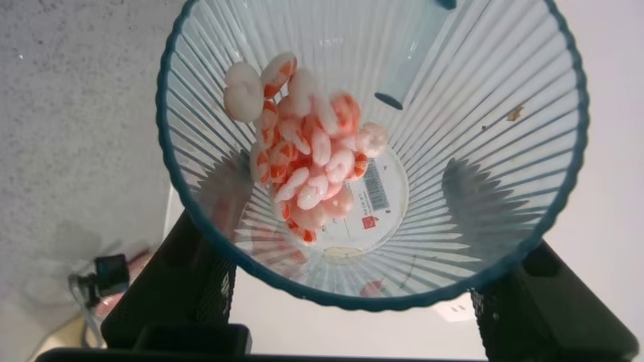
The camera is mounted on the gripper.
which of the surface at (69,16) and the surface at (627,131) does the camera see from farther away the surface at (627,131)
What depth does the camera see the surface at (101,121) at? about 34.9 centimeters
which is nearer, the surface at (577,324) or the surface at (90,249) the surface at (577,324)
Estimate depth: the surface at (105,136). about 37.2 centimeters
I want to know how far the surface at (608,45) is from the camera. about 35.5 centimeters
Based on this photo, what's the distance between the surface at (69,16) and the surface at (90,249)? about 43.7 centimeters
